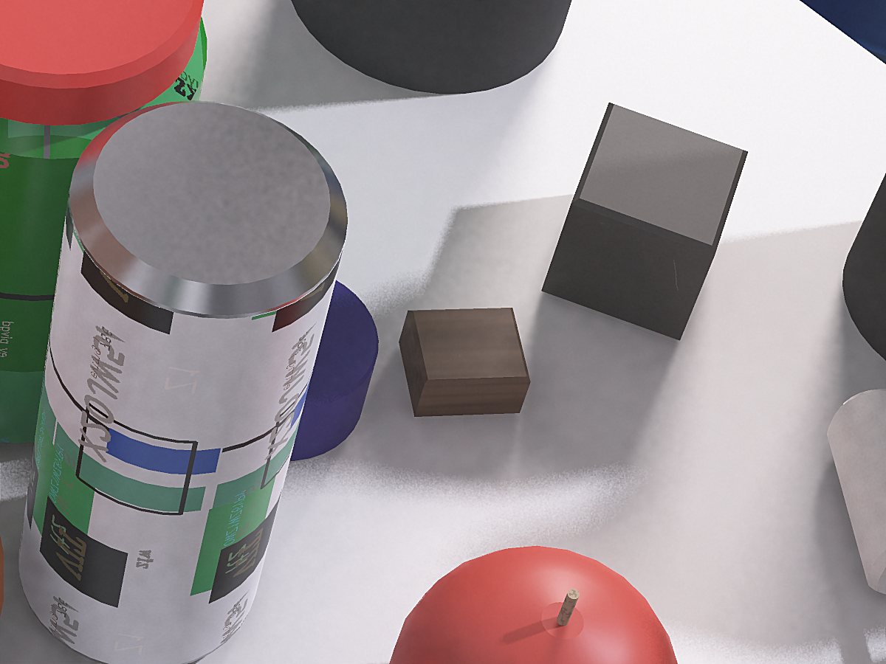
Measured from the camera, the can @ (x=175, y=377) is 56.4 centimeters away.
Looking at the cube @ (x=644, y=221) and the surface at (x=71, y=144), the camera sits closer to the surface at (x=71, y=144).
Measured from the camera, the surface at (x=155, y=18) is 60.0 centimeters away.
The estimated depth of the surface at (x=46, y=317) from the camera is 63.9 centimeters.
Looking through the camera, the block @ (x=464, y=361) is about 70.2 centimeters away.
The surface at (x=505, y=308) lies at roughly 71.5 centimeters from the camera.
The surface at (x=409, y=598) appears at a camera distance of 67.6 centimeters.
